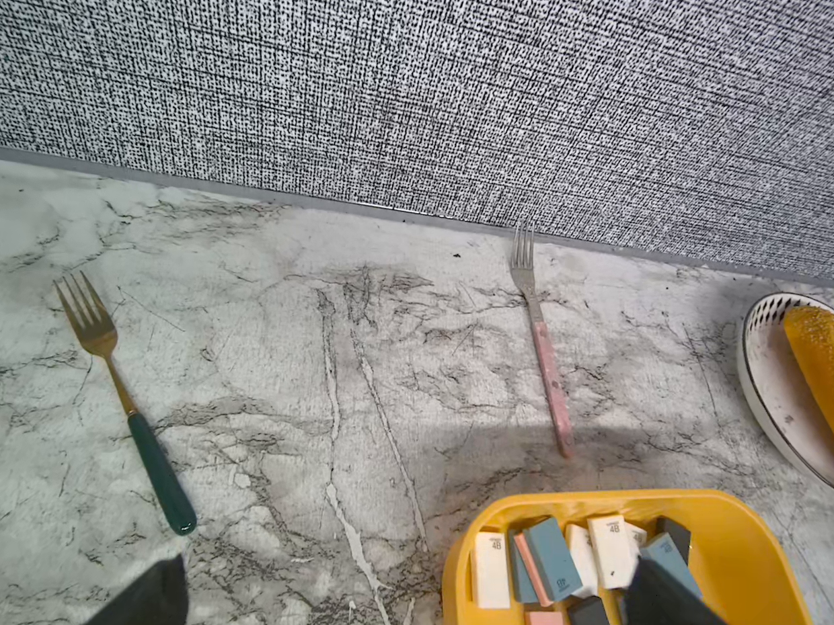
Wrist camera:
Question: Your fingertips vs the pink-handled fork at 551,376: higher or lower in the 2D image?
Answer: lower

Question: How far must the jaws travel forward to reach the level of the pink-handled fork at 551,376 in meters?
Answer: 0.27 meters

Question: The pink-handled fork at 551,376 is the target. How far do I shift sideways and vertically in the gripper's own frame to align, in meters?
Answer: 0.13 meters right; 0.13 meters down

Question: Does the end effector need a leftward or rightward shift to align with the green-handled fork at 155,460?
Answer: left

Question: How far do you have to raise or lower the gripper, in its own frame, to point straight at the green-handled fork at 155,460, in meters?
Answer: 0.12 meters down

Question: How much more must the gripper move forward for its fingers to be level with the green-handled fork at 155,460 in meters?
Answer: 0.16 meters

